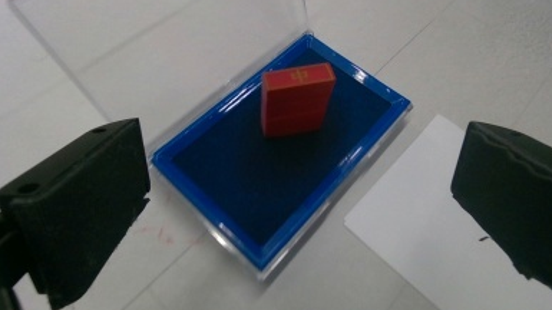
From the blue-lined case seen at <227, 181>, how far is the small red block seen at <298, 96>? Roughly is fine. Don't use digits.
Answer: Six centimetres
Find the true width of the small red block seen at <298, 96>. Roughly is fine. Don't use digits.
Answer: Four centimetres
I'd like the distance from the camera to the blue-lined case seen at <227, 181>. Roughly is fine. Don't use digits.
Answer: Sixteen centimetres
